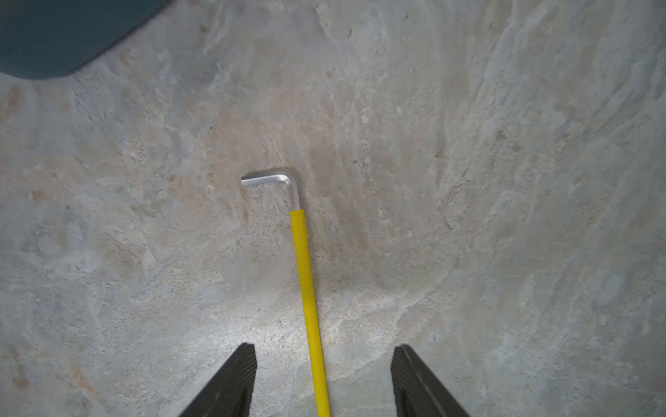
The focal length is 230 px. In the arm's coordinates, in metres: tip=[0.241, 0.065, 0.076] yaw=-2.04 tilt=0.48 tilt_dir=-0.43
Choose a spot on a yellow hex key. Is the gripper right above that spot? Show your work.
Yellow hex key: pixel (306, 270)
Going straight down, the gripper lands at: (327, 298)
Gap right in the picture ~ -0.015 m
Gap up in the picture ~ 0.019 m
Picture right, in the arm's axes = (cos(yaw), sin(yaw)) = (cos(-2.04), sin(-2.04)) = (-0.452, -0.892)
Picture up, in the arm's axes = (-sin(yaw), cos(yaw)) = (0.892, -0.452)
Move = gap right * picture right + gap up * picture up = -0.015 * (-0.452, -0.892) + 0.019 * (0.892, -0.452) = (0.024, 0.005) m
New position = tip + move = (0.241, 0.065) + (0.024, 0.005) = (0.265, 0.070) m
Length of the move = sqrt(0.024**2 + 0.005**2) = 0.025 m
Lined up (within 0.02 m)? 0.025 >= 0.02, so no
